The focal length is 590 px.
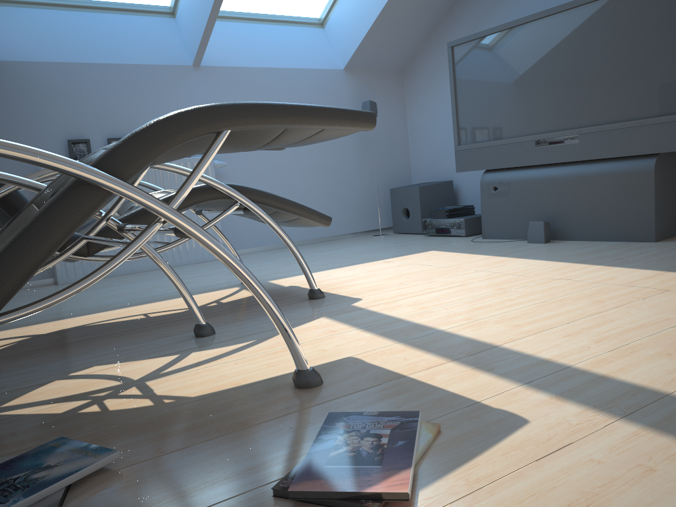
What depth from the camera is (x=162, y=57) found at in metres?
4.41

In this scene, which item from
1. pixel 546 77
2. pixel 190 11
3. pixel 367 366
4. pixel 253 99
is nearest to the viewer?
pixel 367 366

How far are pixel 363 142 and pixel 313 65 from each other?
0.81 m

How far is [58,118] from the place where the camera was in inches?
158

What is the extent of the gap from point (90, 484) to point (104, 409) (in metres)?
0.41

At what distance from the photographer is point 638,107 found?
10.8ft

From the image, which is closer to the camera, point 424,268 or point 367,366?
point 367,366

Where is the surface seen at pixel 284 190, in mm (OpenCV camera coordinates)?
(-451, -535, 4971)

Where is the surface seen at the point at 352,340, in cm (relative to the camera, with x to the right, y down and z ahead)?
(5, 28, 185)

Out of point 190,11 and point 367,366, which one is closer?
point 367,366

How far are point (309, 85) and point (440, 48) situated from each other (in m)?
1.19

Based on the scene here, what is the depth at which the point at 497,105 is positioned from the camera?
13.3 ft

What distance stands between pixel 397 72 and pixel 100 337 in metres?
4.15

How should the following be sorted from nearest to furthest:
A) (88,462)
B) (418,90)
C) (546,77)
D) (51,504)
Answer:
(51,504)
(88,462)
(546,77)
(418,90)

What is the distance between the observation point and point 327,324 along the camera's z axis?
210cm

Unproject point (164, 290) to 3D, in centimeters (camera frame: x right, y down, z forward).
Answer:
(-97, 21, 328)

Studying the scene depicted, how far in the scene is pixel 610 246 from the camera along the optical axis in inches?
130

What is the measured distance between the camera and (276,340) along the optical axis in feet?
6.40

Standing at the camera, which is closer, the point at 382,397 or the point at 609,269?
the point at 382,397

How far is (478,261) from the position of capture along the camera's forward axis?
323cm

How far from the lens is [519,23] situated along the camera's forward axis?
3.80 metres

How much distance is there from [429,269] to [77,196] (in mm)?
2168

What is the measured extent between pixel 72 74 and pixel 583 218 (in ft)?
11.6
